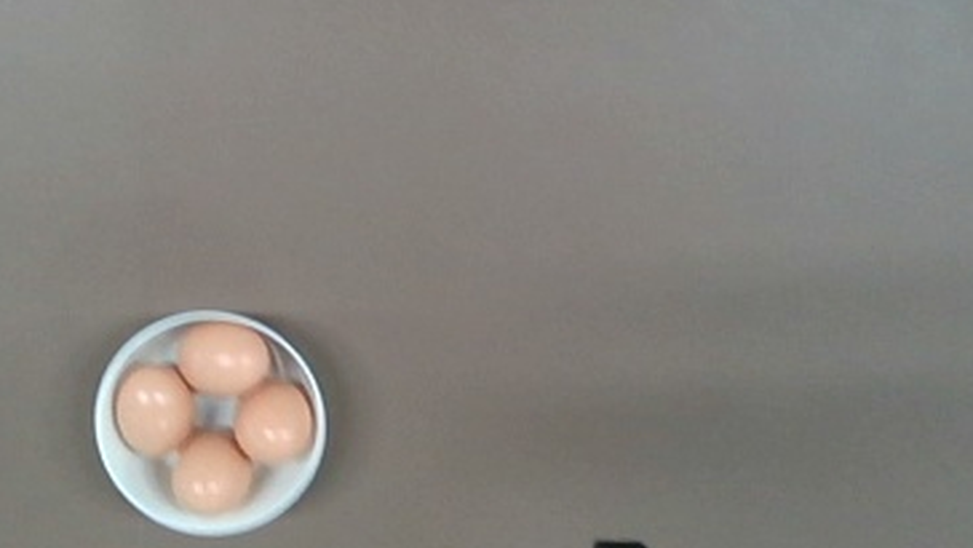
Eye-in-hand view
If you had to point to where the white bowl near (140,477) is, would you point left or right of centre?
left
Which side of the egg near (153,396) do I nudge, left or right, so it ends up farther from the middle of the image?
right
